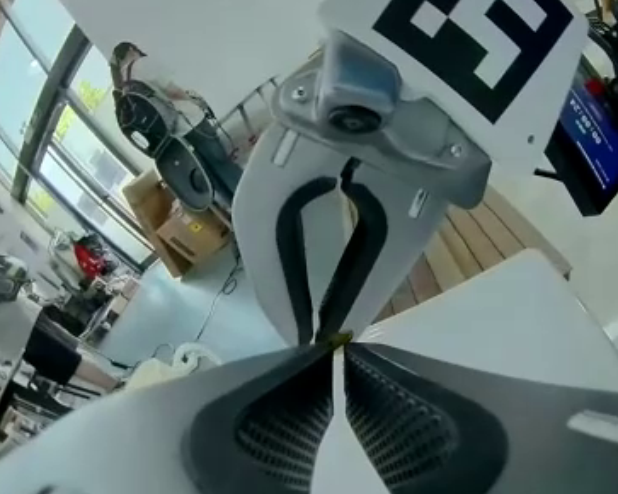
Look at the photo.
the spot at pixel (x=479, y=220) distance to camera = 981 mm.
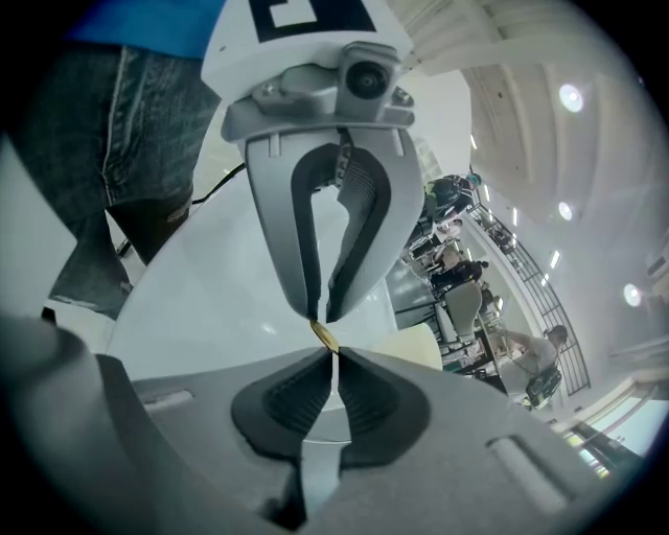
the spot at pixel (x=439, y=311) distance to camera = 1240 mm.
